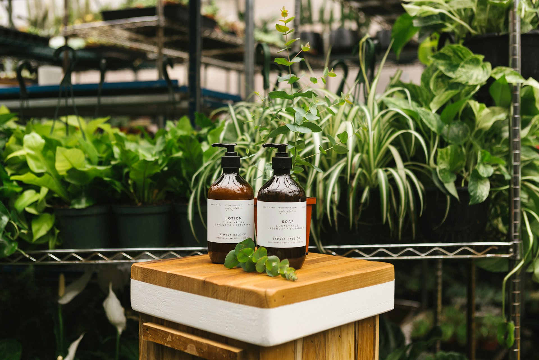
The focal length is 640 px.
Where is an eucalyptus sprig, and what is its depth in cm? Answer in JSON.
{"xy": [258, 260], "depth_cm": 101.8}
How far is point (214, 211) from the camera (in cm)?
108.5
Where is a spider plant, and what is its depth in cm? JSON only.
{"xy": [373, 159], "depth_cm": 143.8}
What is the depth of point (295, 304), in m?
0.956
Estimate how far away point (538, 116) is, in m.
1.469
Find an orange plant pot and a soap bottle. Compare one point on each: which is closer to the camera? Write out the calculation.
Orange plant pot: pixel (308, 217), depth ≈ 114.4 cm
Soap bottle: pixel (282, 211), depth ≈ 102.8 cm
Comparison: 102.8 < 114.4
Closer: soap bottle
